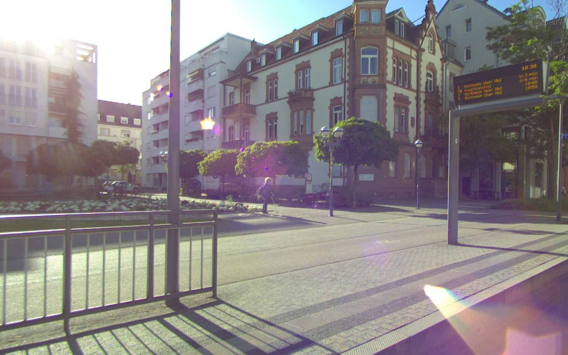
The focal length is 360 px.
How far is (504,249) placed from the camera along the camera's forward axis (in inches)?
259

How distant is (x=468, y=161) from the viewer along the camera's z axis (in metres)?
32.7

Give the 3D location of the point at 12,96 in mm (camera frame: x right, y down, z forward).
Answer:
(-33424, -9633, 45501)

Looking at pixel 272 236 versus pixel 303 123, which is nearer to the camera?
pixel 272 236

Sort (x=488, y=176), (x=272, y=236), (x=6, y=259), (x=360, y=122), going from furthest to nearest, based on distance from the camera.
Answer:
(x=488, y=176) → (x=360, y=122) → (x=272, y=236) → (x=6, y=259)

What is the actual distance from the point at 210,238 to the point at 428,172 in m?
29.2

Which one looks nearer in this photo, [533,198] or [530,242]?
[530,242]

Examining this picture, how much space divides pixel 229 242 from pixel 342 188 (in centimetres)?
1791

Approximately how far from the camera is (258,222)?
1299 cm

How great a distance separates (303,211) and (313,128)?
1746 centimetres

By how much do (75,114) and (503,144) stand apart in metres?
47.2

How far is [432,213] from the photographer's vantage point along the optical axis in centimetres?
1700

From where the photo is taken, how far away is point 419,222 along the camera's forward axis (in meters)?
12.6

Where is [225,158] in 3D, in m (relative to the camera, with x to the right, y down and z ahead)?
(-5.32, -1.63, 32.90)

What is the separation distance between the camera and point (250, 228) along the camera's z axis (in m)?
11.6

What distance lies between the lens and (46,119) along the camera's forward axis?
1718 inches

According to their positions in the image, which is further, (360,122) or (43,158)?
(43,158)

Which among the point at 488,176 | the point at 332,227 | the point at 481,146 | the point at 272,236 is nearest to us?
the point at 272,236

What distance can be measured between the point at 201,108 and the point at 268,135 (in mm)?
15957

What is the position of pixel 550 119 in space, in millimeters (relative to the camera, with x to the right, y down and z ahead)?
(14790, -3114, 19877)

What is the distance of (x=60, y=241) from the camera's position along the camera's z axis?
29.3ft

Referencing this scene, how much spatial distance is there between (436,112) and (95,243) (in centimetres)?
3334

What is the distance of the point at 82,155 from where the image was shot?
28.4 m
